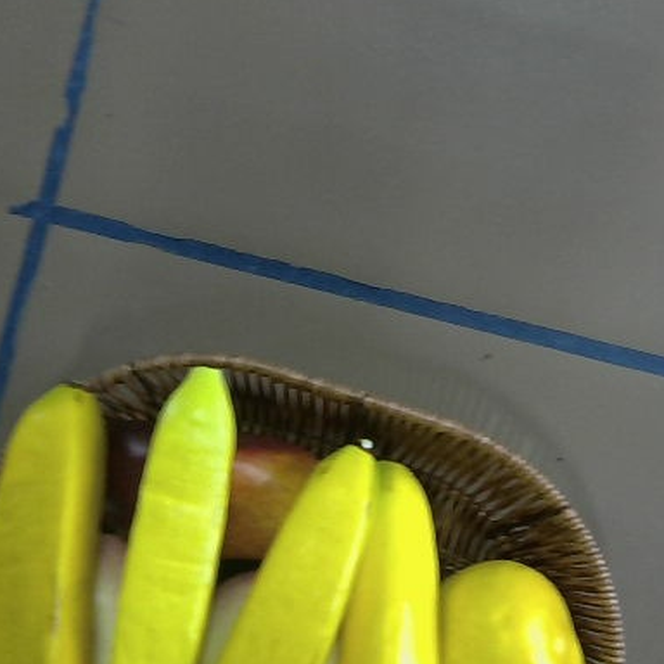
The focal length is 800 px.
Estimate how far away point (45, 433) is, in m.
0.334
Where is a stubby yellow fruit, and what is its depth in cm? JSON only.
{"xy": [510, 652], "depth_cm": 33.9}
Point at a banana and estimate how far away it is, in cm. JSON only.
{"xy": [30, 628], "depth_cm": 30.5}
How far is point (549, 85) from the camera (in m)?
0.422
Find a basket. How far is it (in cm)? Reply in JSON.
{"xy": [495, 507], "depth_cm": 39.8}
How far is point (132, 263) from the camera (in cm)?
41.9
